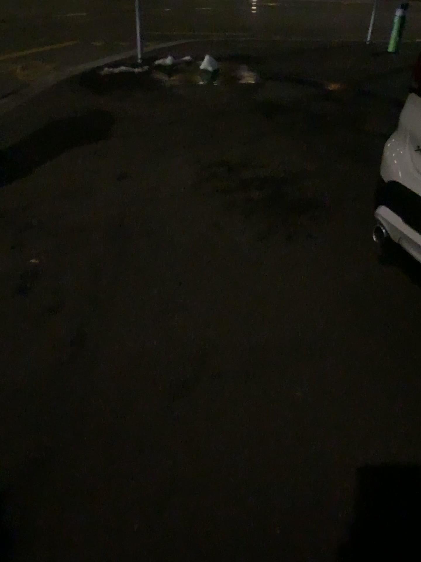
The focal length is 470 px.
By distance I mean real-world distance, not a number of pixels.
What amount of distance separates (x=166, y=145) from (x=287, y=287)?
2083mm

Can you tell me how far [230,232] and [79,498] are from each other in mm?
1675

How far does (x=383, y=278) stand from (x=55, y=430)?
5.54 feet

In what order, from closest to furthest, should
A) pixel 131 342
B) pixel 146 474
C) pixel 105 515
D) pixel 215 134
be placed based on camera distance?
1. pixel 105 515
2. pixel 146 474
3. pixel 131 342
4. pixel 215 134

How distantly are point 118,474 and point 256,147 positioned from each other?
3.10 metres

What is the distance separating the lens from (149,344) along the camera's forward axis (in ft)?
6.16

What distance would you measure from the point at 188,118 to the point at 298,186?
172 centimetres

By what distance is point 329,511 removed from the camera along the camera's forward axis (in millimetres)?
1341

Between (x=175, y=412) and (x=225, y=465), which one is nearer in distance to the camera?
(x=225, y=465)

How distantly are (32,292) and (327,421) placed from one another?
1.37 m

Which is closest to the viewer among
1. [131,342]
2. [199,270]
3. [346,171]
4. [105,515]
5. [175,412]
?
[105,515]

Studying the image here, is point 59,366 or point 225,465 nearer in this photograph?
point 225,465

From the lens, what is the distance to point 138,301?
6.91ft

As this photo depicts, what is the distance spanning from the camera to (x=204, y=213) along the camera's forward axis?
2.87m

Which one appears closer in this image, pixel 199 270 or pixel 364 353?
pixel 364 353

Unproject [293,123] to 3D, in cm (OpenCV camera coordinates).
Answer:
(82, -147, 455)

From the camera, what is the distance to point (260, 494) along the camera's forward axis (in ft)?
4.51

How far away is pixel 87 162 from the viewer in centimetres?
345

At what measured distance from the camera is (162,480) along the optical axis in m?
1.39

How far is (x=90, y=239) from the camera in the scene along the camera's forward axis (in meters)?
2.53

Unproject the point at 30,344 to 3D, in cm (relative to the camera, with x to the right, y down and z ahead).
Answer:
(-71, 28, 185)

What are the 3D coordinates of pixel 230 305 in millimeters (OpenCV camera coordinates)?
(93, 136, 2113)

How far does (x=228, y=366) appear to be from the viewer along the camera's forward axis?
5.90 ft
